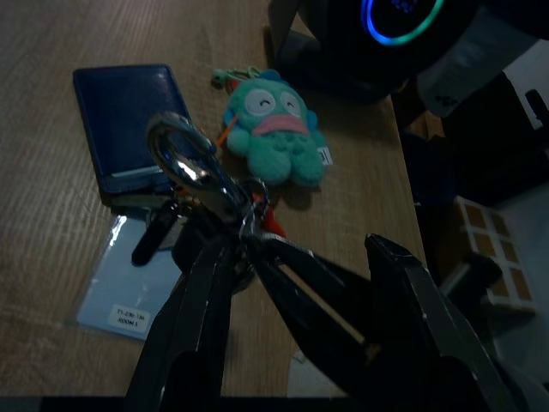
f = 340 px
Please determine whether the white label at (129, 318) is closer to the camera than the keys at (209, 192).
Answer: No.
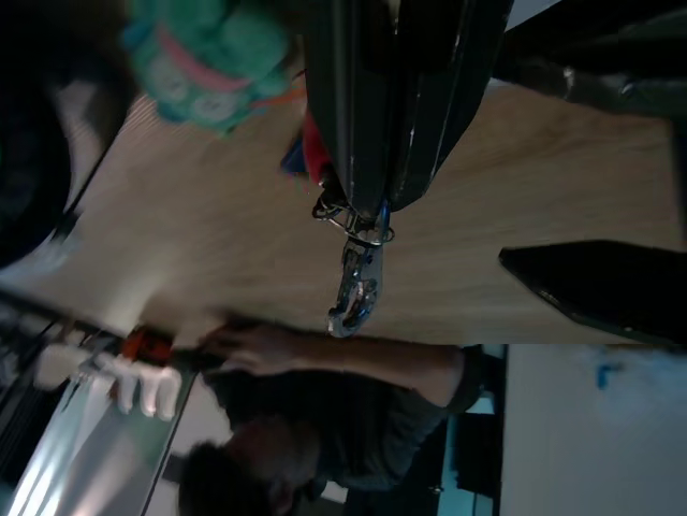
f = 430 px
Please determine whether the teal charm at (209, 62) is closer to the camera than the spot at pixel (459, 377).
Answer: Yes.
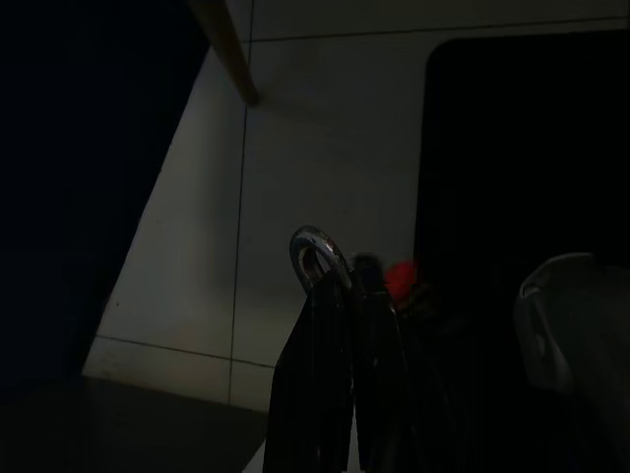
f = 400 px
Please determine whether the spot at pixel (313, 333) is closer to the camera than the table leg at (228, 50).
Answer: Yes.
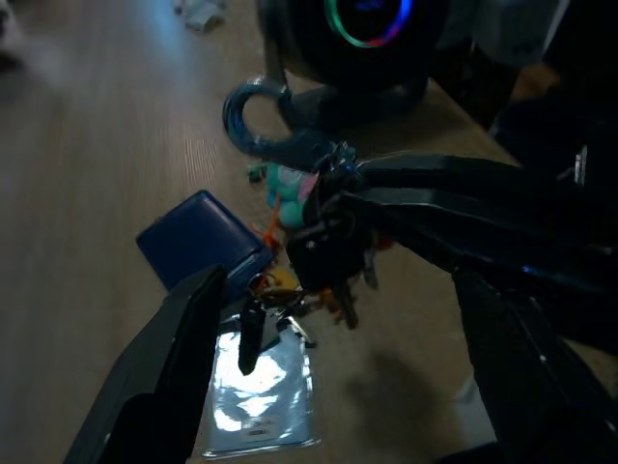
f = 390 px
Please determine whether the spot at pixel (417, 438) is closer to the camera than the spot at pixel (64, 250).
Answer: Yes.
